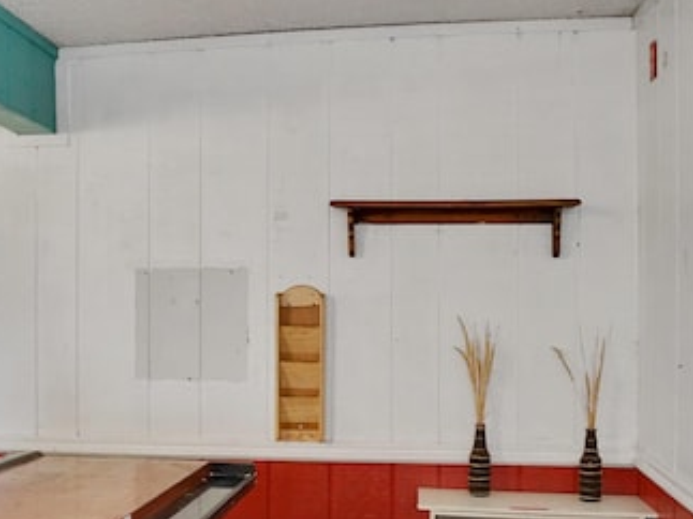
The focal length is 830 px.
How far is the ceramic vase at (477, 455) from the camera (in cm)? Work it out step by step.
Edges: (480, 422), (478, 496)
True span ≈ 25.2 cm
Span in the image = √((480 − 478)² + (496 − 422)²) = 74 px
Distance from the camera = focal length × true span / span in the image = 830 × 25.2 / 74 = 282.6 cm
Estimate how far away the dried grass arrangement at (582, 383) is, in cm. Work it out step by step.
Edges: (580, 345), (597, 428)
True span ≈ 29.5 cm
Span in the image = √((597 − 580)² + (428 − 345)²) = 85 px
Distance from the camera = focal length × true span / span in the image = 830 × 29.5 / 85 = 288.1 cm
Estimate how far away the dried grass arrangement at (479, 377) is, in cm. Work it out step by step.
Edges: (482, 327), (475, 425)
True span ≈ 34.4 cm
Span in the image = √((482 − 475)² + (425 − 327)²) = 98 px
Distance from the camera = focal length × true span / span in the image = 830 × 34.4 / 98 = 291.3 cm
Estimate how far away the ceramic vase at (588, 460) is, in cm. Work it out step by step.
Edges: (590, 427), (590, 503)
True span ≈ 25.0 cm
Span in the image = 503 − 427 = 76 px
Distance from the camera = focal length × true span / span in the image = 830 × 25.0 / 76 = 273.0 cm
